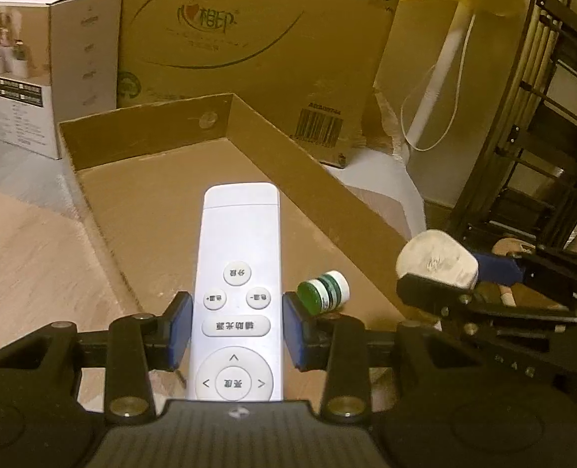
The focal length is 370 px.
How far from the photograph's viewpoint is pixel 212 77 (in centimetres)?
41.2

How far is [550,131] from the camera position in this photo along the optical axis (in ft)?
2.715

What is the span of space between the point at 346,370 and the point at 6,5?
1.347ft

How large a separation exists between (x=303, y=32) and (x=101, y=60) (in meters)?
0.237

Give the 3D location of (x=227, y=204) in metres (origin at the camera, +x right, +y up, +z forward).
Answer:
(-0.029, 0.014, 0.175)

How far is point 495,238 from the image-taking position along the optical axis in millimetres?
996

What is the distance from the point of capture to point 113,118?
0.333 meters

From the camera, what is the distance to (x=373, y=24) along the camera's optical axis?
1.155 feet

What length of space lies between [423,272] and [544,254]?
0.290ft

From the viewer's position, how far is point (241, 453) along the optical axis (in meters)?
0.051

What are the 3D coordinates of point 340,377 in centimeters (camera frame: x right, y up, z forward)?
(1.2, -3.0, 7.4)

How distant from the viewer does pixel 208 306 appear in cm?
14.5

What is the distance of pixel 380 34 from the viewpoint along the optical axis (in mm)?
358

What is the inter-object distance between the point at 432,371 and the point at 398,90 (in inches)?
39.54

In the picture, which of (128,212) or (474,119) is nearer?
(128,212)

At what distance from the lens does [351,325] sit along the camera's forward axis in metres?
0.100

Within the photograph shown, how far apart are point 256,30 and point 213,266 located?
32.0 cm

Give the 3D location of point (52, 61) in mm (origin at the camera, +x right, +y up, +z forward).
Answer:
(-225, 167, 278)

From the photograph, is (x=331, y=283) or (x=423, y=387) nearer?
(x=423, y=387)

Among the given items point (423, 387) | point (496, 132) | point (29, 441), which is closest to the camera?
point (29, 441)

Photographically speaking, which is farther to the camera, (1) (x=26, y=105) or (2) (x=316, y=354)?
(1) (x=26, y=105)

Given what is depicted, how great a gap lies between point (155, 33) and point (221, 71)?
9.6 centimetres

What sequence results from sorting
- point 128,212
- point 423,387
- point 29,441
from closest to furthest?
point 29,441 → point 423,387 → point 128,212
